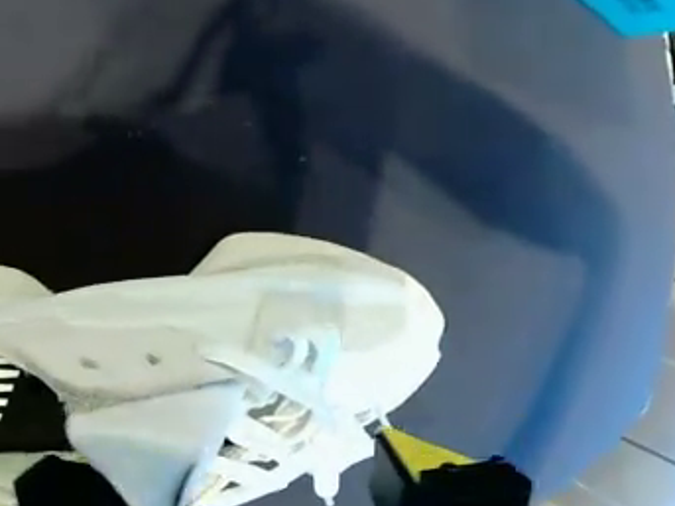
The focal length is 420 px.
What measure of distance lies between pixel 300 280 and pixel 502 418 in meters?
0.290

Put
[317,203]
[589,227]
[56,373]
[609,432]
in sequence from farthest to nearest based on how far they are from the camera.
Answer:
[609,432] > [589,227] > [317,203] > [56,373]

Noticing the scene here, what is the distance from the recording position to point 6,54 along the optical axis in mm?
131

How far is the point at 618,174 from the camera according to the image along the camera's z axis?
1.363 feet

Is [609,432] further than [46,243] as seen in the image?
Yes

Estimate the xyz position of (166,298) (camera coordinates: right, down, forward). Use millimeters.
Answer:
(-53, 14, 120)

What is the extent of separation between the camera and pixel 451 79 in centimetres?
26.1

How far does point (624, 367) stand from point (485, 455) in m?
0.352

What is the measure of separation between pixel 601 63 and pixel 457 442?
0.440 metres

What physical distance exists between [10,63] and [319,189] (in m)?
0.174

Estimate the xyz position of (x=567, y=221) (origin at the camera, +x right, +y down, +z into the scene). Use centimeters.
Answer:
(22.2, -3.3, 35.4)

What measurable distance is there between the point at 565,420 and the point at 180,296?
19.12 inches

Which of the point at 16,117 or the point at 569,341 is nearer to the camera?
the point at 16,117

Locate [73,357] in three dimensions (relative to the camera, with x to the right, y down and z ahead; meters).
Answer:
(-0.069, 0.027, 0.091)

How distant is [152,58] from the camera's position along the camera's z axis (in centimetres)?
16.9

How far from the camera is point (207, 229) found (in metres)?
0.194

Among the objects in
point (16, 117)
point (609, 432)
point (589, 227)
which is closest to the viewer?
point (16, 117)

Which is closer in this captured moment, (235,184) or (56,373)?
(56,373)

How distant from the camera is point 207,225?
19.4cm

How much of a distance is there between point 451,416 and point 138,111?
0.984 ft

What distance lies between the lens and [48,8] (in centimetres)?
13.8

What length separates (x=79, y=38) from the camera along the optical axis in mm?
149

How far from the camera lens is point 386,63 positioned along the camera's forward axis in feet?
0.766
